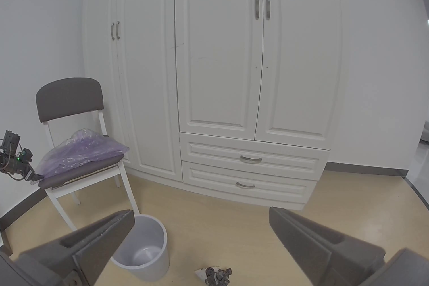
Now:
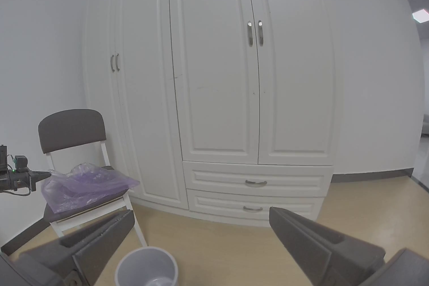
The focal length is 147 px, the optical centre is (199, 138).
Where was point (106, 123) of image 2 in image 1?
[104, 92]
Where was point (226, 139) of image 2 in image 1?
[224, 112]
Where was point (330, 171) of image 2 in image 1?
[325, 156]
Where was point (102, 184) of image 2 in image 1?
[97, 151]
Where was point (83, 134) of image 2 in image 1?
[80, 103]
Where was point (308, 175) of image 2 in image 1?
[303, 157]
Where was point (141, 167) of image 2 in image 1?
[137, 138]
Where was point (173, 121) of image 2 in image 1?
[172, 91]
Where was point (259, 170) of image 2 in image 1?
[255, 147]
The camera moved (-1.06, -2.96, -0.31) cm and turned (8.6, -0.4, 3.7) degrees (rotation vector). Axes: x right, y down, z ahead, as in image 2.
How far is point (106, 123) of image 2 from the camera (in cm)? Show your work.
Match in image 1: (104, 92)
Lens distortion: too large to triangulate
Estimated depth ≈ 93.0 cm
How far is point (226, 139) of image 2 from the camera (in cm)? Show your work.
Match in image 1: (224, 112)
Lens distortion: small
Without the rotation = (224, 112) rotated by (-8.6, 0.4, -3.7) degrees = (224, 133)
Shift in y = 133 - 139 = -6 px, too small to triangulate
Estimated depth ≈ 70.4 cm
